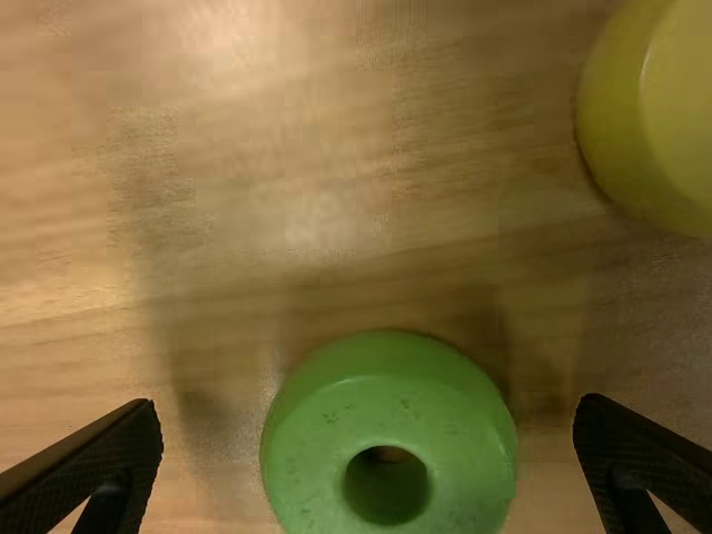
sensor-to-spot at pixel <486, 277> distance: 0.091 meters
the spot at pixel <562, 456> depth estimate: 0.100 meters
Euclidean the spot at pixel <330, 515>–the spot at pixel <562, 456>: 0.055 meters
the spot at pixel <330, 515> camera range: 0.084 meters
